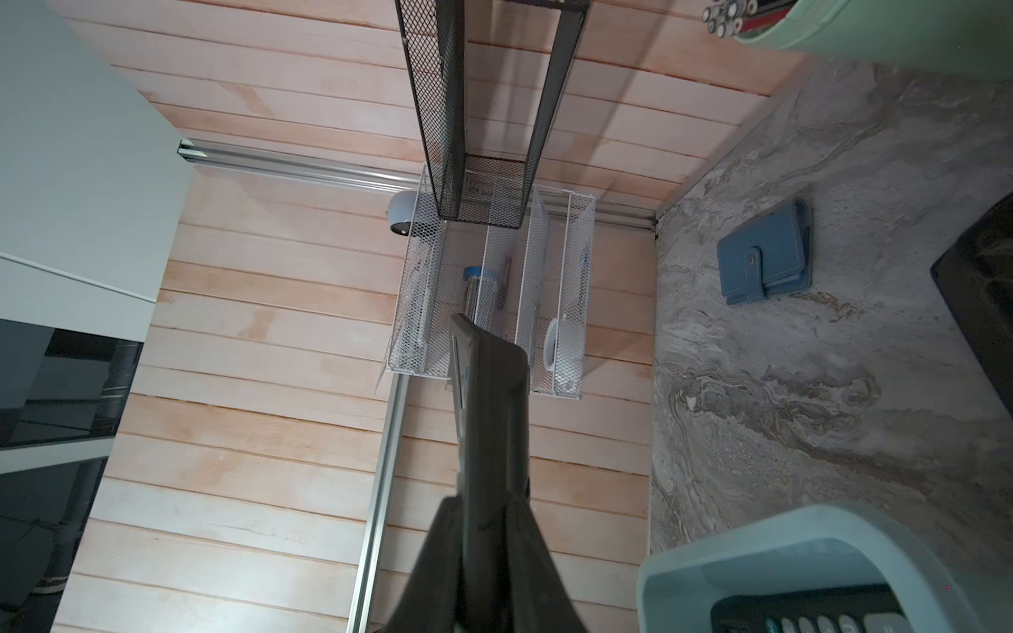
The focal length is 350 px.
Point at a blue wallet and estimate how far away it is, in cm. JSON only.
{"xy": [765, 258], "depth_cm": 36.5}
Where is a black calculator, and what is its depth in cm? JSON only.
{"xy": [849, 610], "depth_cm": 17.8}
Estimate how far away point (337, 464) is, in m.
0.617
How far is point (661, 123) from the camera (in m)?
0.522
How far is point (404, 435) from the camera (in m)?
0.633
